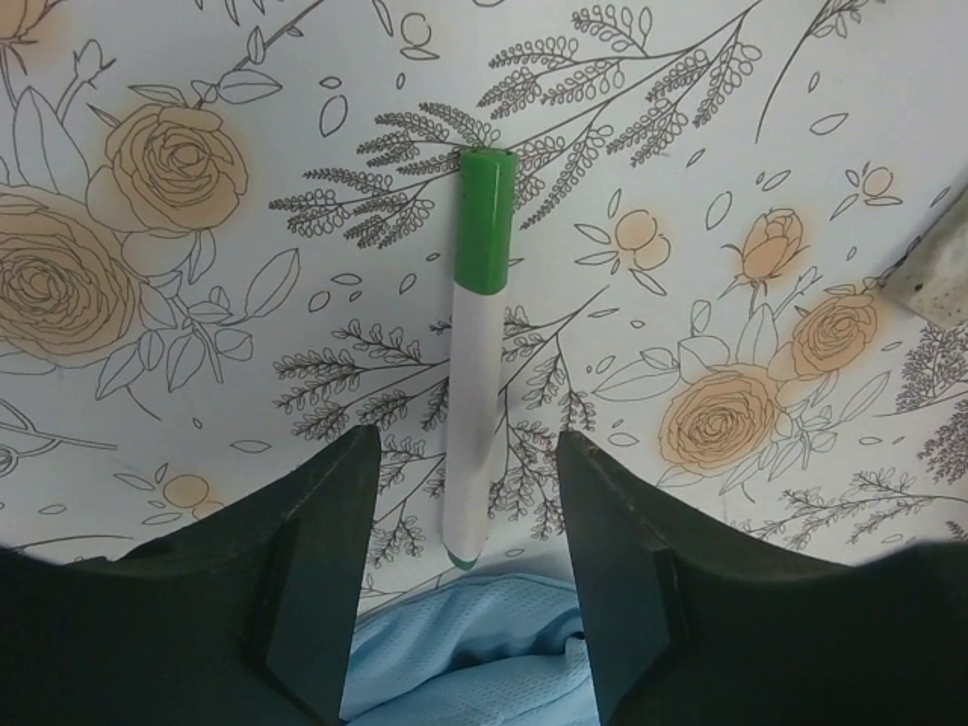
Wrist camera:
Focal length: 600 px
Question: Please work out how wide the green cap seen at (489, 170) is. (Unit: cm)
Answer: 1.2

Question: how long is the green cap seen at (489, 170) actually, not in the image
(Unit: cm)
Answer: 3.2

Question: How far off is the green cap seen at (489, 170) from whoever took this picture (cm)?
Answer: 12.3

